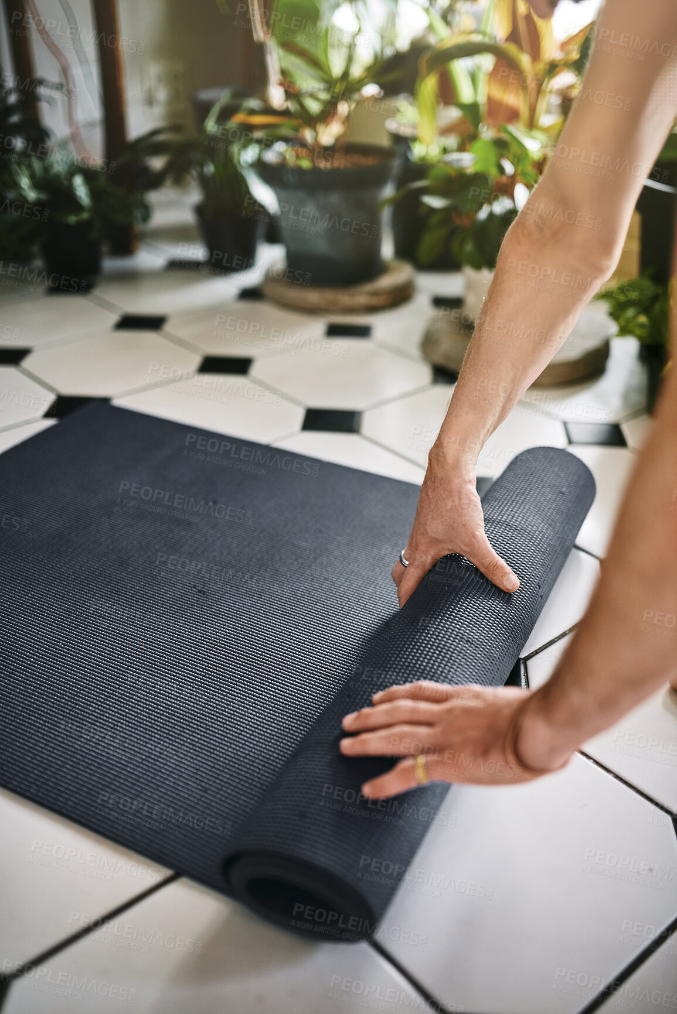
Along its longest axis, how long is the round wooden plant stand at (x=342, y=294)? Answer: 0.9 feet
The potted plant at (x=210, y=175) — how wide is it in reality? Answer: 1.0 feet
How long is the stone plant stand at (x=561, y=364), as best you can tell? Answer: 1.0 feet
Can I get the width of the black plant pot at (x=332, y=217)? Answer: 0.9 feet
